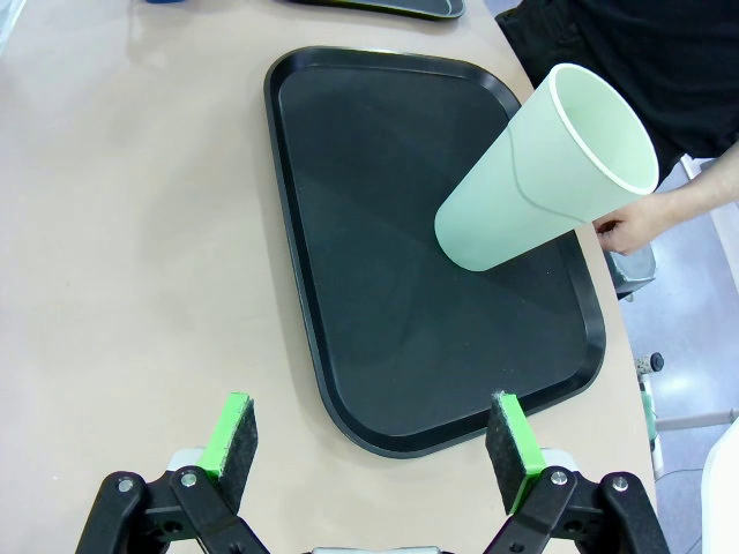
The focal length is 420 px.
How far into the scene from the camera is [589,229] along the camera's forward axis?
39.6 cm

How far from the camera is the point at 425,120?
361 mm

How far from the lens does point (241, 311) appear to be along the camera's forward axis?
0.26 metres

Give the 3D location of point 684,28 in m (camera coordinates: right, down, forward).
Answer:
(0.336, -0.278, 0.288)

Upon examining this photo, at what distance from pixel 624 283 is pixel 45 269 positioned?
49.04 inches

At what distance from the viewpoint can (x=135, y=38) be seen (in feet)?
0.97

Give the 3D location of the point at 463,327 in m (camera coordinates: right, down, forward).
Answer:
(0.070, 0.030, 0.309)

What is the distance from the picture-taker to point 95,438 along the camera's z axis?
0.685 feet

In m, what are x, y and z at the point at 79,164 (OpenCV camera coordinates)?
(-0.222, -0.093, 0.252)

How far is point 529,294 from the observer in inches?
13.34

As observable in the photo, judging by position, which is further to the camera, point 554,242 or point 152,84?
point 554,242

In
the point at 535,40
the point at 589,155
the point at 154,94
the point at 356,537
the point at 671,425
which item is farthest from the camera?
the point at 671,425

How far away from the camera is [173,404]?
23.3 centimetres

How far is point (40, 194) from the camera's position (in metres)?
0.24

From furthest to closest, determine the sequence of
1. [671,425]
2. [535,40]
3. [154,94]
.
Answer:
[671,425]
[535,40]
[154,94]

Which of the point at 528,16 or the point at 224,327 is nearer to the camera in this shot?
the point at 224,327

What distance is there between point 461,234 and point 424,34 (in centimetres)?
27.5

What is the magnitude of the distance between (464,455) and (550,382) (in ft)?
0.33

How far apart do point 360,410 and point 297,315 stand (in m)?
0.08

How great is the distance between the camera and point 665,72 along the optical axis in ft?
1.12

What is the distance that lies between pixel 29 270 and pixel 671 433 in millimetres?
2146

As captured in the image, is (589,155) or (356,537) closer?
(589,155)

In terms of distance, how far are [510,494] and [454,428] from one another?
18.6cm
